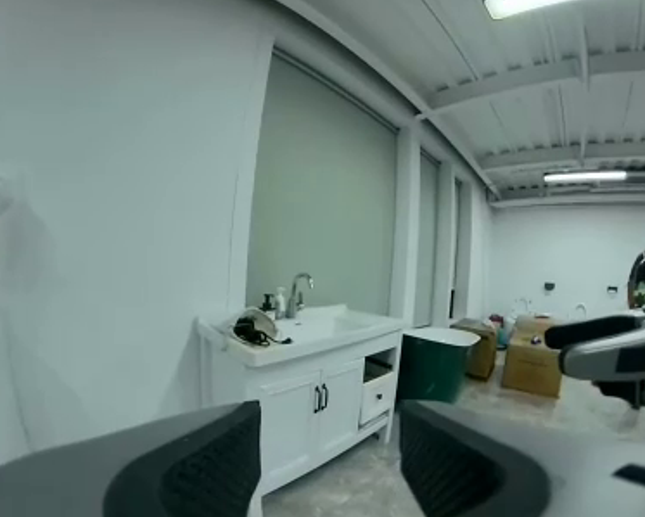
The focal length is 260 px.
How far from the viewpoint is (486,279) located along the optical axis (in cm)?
440.2

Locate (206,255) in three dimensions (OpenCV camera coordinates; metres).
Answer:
(-0.559, -0.020, 1.210)

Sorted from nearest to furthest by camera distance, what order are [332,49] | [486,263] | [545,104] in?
[332,49] → [545,104] → [486,263]

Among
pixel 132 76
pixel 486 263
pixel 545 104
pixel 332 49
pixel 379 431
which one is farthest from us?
pixel 486 263

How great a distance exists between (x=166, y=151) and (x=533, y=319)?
363.1 cm

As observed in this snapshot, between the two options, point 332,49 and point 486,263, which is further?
point 486,263

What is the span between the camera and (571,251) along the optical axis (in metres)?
3.512

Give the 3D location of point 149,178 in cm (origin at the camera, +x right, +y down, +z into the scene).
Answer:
(-76.6, -35.8, 103.0)

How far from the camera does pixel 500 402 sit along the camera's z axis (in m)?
1.836

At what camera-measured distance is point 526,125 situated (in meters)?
2.488

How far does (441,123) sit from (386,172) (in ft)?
3.133

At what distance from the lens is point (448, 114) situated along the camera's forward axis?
2.658 m

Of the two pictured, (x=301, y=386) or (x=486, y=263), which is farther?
(x=486, y=263)

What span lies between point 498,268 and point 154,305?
5.395 meters

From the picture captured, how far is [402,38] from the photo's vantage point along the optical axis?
1.757m

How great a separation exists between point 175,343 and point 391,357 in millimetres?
1183

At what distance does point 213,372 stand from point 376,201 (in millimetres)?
1951

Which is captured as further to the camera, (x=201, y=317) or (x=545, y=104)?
(x=545, y=104)

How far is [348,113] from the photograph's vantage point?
2.133m

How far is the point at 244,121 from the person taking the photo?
132.5cm

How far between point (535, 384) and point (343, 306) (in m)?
2.131

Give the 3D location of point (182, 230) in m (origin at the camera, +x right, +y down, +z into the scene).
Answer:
(-0.647, -0.132, 1.134)

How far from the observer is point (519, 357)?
209.8 cm
